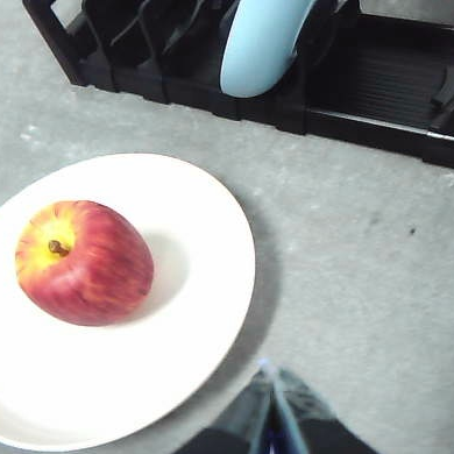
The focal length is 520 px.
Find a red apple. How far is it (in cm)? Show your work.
Location: (84, 262)
Opposite edges: (21, 232), (147, 295)
Size in pixels = √((147 - 21)² + (295 - 232)²) = 141 px
True size ≈ 7.7 cm
Depth = focal length · true size / size in pixels = 520 · 7.7 / 141 = 28.4 cm
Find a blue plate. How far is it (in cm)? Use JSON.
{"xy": [259, 48], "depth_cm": 29.0}
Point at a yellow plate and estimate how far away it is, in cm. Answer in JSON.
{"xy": [172, 338], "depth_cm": 31.7}
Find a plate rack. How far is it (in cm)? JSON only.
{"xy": [381, 94], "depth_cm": 38.6}
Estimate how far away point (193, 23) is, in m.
0.436
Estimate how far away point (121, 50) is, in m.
0.434
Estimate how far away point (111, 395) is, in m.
0.304
